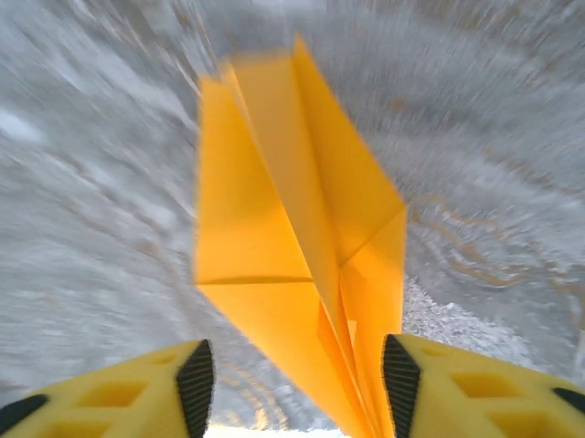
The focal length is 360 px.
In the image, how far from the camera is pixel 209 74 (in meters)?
0.18

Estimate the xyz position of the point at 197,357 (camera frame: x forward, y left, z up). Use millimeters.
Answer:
(83, 22, -32)

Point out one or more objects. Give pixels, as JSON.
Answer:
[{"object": "paper plane", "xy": [292, 237]}]

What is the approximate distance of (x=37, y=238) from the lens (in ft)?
0.61

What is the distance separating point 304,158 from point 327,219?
0.096ft

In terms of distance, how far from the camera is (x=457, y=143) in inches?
6.47

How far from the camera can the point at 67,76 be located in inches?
7.24

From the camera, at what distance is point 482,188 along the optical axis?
0.535ft

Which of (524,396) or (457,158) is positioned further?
(457,158)

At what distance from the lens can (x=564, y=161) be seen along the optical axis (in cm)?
15.9

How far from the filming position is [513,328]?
16.2 centimetres

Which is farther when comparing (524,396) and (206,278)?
(206,278)

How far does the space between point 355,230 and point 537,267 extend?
0.282 ft

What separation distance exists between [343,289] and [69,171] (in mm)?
152

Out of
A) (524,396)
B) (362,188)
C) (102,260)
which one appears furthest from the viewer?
(102,260)

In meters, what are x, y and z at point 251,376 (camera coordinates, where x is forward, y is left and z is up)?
(0.175, 0.021, -0.077)

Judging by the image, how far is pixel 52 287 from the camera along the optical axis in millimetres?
185

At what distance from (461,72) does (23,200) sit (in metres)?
0.23
